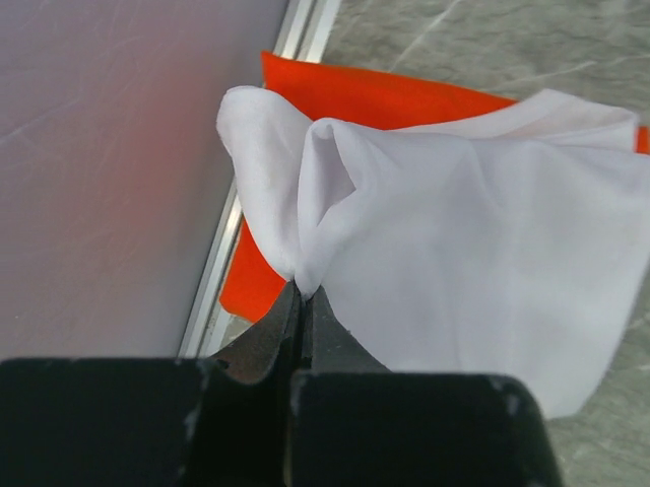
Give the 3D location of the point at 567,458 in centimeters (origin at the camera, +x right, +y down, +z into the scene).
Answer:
(17.6, 15.4, 28.4)

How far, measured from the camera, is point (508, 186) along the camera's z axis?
210 millimetres

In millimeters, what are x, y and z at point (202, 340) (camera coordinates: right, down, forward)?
(-111, 87, 364)

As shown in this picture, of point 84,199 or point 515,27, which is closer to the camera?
point 84,199

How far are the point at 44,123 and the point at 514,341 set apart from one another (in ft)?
0.85

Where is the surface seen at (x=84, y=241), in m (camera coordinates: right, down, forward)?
(-0.129, -0.002, 0.213)

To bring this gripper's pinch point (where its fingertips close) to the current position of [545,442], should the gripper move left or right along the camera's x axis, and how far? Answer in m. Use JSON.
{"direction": "right", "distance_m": 0.023}

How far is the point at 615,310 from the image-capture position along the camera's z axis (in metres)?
0.22

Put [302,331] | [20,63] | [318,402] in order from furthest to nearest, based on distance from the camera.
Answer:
[20,63]
[302,331]
[318,402]

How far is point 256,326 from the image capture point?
101 millimetres

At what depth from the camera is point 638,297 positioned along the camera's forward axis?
251 millimetres

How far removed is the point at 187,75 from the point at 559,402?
299 mm

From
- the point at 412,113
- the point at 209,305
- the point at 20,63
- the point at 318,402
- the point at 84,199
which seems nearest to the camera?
the point at 318,402

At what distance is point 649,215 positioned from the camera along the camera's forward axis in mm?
208

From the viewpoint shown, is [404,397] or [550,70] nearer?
[404,397]

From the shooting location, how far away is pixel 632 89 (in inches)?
9.03

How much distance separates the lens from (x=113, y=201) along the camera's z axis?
22.0 cm

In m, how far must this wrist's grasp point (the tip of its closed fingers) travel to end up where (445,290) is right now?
0.10

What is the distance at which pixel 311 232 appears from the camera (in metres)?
0.14

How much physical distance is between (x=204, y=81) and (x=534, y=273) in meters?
0.23

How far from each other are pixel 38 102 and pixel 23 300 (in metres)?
0.10

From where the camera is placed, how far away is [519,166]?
20.9 cm

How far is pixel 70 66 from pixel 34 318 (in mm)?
127

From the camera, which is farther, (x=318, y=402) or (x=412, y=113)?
(x=412, y=113)

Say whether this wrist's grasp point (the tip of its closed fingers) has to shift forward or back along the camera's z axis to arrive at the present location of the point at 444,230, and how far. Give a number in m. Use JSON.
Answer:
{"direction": "forward", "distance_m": 0.058}

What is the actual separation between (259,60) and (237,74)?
0.03m

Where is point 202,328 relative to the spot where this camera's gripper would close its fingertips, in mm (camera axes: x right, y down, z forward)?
(-105, 58, 214)
